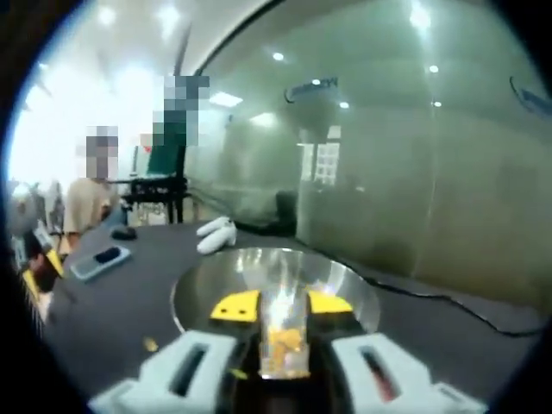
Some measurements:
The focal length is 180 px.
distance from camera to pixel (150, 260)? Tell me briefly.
It's roughly 311 millimetres from the lens.

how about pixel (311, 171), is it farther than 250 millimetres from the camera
Yes.

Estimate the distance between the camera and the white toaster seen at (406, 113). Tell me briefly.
I don't see any white toaster in this image.

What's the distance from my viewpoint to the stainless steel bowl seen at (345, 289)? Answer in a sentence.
The camera is 198 millimetres from the stainless steel bowl seen at (345, 289).

